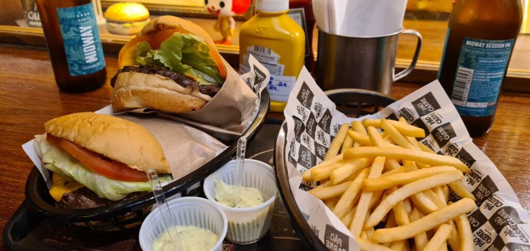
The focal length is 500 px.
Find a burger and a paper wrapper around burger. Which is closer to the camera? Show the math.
Burger: at (98, 159), depth ≈ 40.1 cm
Paper wrapper around burger: at (170, 139), depth ≈ 44.3 cm
Compare the depths: 40.1 < 44.3
Closer: burger
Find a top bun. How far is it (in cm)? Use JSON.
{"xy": [112, 139], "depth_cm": 40.2}
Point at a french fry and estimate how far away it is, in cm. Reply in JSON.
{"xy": [404, 156], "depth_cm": 40.7}
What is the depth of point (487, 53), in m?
0.49
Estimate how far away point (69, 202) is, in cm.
39.3
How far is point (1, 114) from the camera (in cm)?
59.2
